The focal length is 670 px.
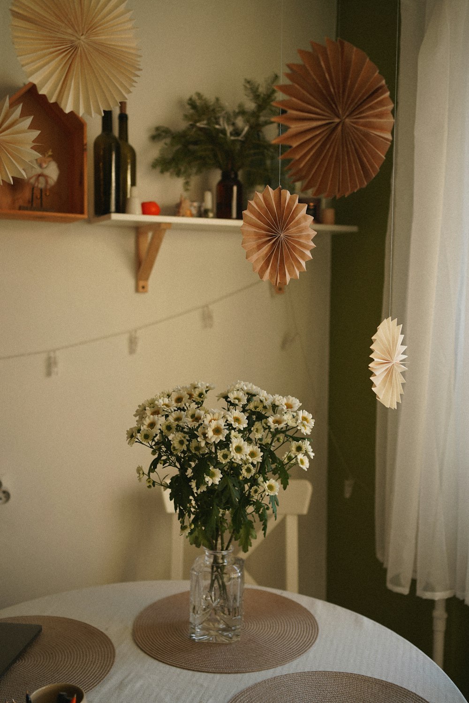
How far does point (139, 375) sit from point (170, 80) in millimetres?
1077

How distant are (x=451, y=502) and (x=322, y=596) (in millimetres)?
1016

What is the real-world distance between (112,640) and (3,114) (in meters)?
1.19

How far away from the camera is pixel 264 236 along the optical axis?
148 centimetres

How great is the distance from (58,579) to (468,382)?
1.56m

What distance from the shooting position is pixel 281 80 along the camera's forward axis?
249 cm

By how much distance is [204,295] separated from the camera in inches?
101

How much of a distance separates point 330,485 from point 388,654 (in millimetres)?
1325

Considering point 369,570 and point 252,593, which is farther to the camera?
point 369,570

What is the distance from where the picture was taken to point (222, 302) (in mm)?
2602

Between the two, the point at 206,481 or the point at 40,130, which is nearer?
the point at 206,481

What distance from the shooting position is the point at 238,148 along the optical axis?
246 cm

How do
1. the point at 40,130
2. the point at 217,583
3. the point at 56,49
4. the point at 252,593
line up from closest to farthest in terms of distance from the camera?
the point at 56,49, the point at 217,583, the point at 252,593, the point at 40,130

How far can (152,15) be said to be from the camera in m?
2.38

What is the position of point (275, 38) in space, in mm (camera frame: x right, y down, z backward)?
(158, -1221, -2607)

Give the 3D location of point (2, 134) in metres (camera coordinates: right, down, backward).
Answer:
(-0.48, -0.45, -1.40)

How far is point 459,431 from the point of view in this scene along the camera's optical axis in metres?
2.08

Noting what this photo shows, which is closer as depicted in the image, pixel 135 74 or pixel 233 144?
pixel 135 74

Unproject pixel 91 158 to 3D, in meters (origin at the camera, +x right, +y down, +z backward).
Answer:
(-0.49, -0.66, -2.29)

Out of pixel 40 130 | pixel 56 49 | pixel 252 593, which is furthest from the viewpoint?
pixel 40 130

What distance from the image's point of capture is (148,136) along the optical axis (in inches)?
94.3

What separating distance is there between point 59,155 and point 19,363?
0.71m

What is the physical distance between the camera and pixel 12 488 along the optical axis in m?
2.28
